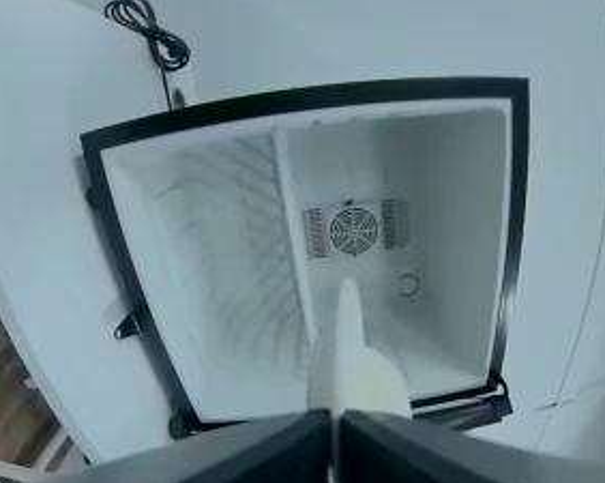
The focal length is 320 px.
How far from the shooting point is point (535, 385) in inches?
49.59

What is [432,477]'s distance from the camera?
59 mm

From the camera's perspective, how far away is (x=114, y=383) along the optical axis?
322 mm

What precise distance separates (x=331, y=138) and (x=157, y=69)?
0.34 meters

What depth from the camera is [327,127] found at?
477 millimetres

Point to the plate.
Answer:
(348, 348)

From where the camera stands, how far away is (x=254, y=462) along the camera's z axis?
2.76 inches

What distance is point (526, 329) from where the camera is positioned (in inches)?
44.62

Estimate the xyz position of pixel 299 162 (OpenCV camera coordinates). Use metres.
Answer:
(-0.006, -0.124, 0.498)

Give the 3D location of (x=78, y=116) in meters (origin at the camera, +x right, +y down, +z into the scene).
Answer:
(-0.252, -0.139, 0.318)

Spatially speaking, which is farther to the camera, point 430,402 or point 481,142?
point 430,402

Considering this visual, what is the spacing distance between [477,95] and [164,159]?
37.6 centimetres

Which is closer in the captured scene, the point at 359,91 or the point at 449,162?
the point at 359,91

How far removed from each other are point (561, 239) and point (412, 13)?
949mm

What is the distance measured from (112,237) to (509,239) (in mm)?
434

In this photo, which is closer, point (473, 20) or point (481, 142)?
point (481, 142)

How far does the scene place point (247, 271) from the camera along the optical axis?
561 mm

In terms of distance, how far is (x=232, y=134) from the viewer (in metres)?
0.30
